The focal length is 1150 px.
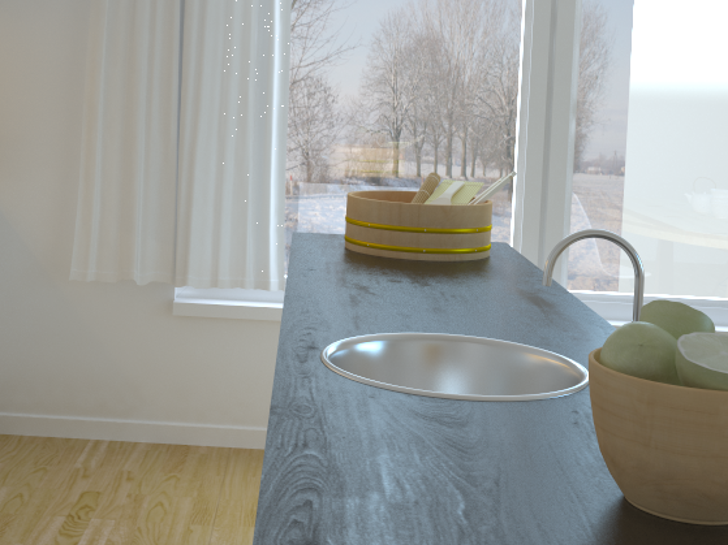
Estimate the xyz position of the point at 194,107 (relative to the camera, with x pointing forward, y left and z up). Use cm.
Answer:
(412, 61, 60)

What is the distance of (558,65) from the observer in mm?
4310

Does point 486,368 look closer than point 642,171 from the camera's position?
Yes

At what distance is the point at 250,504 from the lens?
12.6 ft

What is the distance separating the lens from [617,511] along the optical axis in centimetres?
121

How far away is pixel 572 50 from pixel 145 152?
163 centimetres

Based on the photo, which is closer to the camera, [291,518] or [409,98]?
[291,518]

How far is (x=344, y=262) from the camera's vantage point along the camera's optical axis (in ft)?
9.05

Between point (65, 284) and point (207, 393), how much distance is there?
674mm

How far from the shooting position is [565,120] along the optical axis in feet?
14.3

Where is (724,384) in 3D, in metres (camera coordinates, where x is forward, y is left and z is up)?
(1.13, -0.33, -0.10)

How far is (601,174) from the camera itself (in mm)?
4417

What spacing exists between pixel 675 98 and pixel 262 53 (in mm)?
1553

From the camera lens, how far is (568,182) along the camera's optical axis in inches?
173

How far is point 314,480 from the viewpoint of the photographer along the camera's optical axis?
1230 millimetres

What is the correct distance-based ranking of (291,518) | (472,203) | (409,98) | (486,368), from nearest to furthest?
(291,518), (486,368), (472,203), (409,98)

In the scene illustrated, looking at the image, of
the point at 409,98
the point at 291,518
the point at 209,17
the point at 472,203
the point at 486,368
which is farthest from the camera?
the point at 409,98

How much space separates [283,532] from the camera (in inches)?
42.8

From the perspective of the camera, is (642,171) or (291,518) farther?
(642,171)

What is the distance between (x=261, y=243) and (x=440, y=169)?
74 cm

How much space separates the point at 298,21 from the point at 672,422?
3.35 m

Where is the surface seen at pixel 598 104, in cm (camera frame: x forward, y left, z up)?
(437, -88, 63)

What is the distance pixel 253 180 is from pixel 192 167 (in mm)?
236
